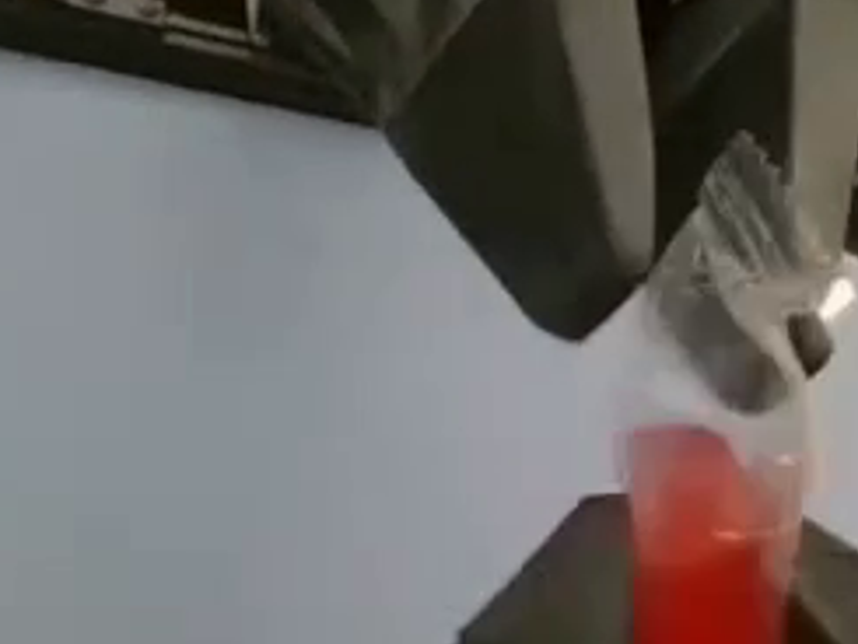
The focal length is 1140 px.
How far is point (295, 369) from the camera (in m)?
0.374
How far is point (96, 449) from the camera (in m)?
0.320
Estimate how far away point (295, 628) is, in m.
0.309
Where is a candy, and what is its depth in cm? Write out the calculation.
Pixel: (691, 498)
Edge pixels: (631, 545), (794, 567)
Apparent span = sqrt((794 - 631)**2 + (567 - 545)**2) = 164 px
Real span ~ 1.3 cm
Distance from the camera = focal length * real span / apparent span = 1140 * 1.3 / 164 = 9.0 cm
